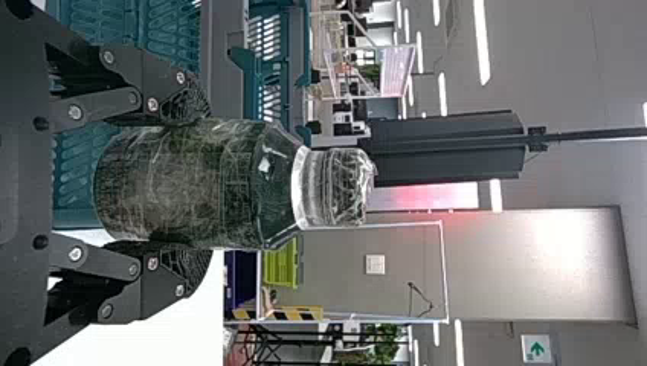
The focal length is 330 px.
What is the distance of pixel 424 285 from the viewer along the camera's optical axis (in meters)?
2.134

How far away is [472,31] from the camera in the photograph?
183.09 inches

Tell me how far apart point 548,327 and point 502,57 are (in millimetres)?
2797

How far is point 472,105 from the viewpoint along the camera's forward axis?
15.211 feet

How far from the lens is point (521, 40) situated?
3.289 metres

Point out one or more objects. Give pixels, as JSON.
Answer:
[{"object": "teal crate", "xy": [252, 49]}]

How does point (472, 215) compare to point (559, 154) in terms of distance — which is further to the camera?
point (559, 154)

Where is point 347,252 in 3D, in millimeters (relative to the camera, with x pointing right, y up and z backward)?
(126, -479, -2244)

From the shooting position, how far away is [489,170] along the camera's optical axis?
1594 mm

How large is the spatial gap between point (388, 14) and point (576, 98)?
6525mm

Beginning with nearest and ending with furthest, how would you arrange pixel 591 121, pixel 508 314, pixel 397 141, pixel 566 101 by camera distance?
pixel 397 141, pixel 508 314, pixel 591 121, pixel 566 101

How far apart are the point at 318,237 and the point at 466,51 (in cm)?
407.6

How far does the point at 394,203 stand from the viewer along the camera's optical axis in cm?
229.0

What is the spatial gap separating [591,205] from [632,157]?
0.460 meters

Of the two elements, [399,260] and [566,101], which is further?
[566,101]

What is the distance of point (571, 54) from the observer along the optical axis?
2.524 m

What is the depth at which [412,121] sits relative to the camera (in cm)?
164.8

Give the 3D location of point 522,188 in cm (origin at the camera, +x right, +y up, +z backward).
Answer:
(192.4, -6.7, -326.4)
